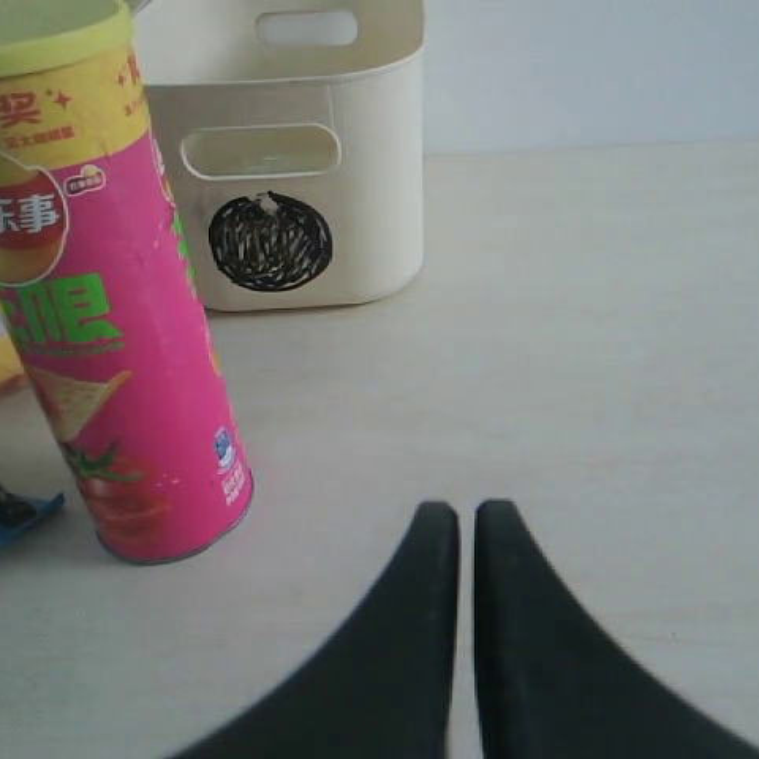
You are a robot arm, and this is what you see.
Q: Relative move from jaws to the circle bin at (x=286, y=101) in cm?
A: I'd say 8.8 centimetres to the left, 5.0 centimetres up and 29.8 centimetres forward.
